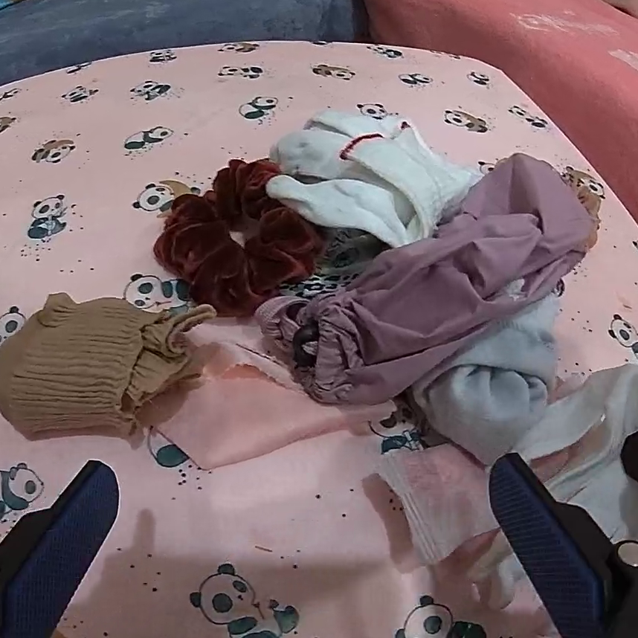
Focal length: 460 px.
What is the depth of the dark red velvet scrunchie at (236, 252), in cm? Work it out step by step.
Physical size ≈ 5.4 cm
Edges: (180, 277), (287, 207)
Apparent size = √((287 - 180)² + (277 - 207)²) = 128 px
Distance = focal length × physical size / apparent size = 460 × 5.4 / 128 = 19.4 cm
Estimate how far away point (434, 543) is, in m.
0.13
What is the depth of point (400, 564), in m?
0.14
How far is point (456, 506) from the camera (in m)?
0.13
